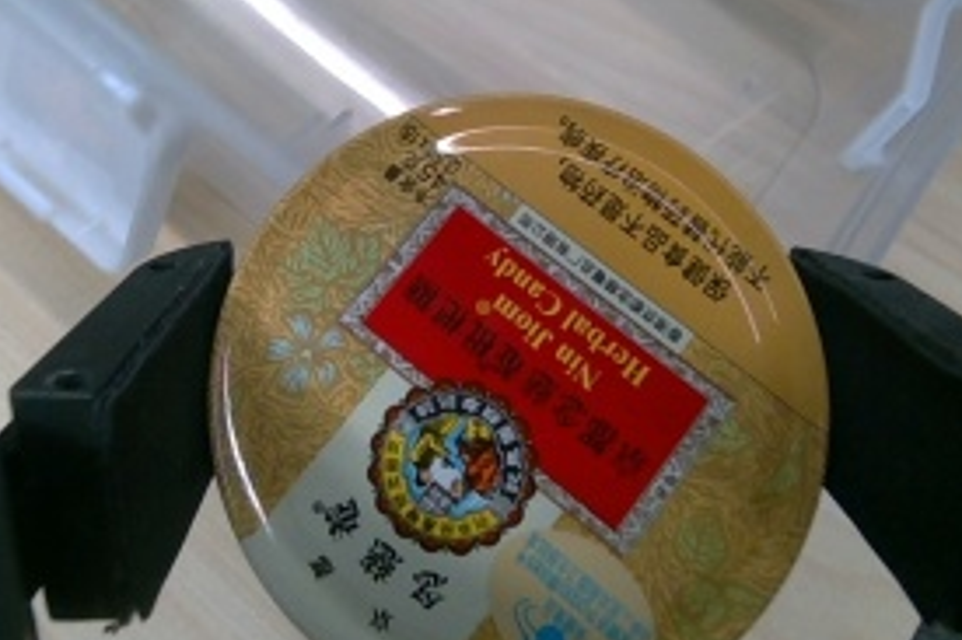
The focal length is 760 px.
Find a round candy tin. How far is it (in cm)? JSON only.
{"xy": [519, 414], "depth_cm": 7.8}
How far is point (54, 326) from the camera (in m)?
0.230
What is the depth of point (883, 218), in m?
0.261
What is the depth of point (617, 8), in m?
0.279
